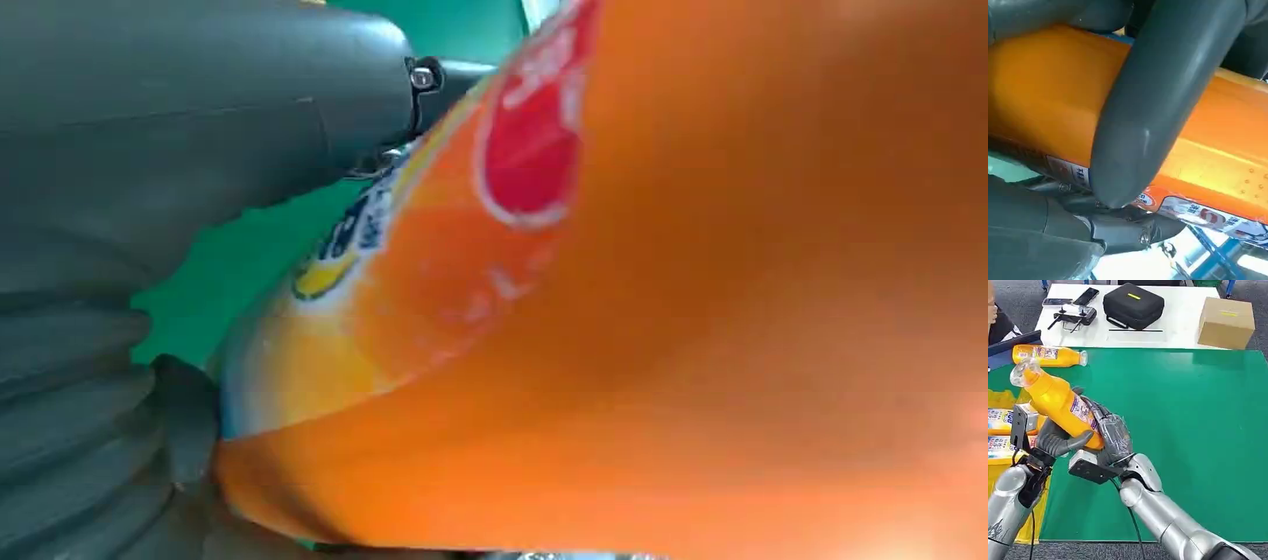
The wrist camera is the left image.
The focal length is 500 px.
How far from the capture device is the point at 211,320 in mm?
317

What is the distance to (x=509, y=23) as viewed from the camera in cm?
58.6
